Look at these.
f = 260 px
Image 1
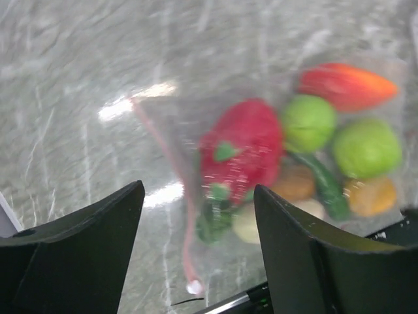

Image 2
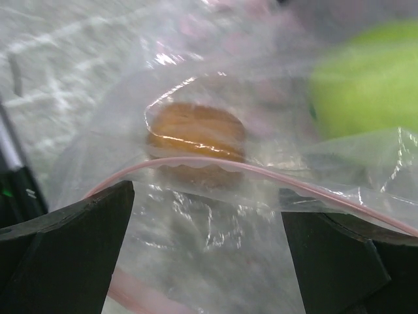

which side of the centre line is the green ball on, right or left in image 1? Right
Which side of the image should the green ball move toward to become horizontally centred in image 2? Left
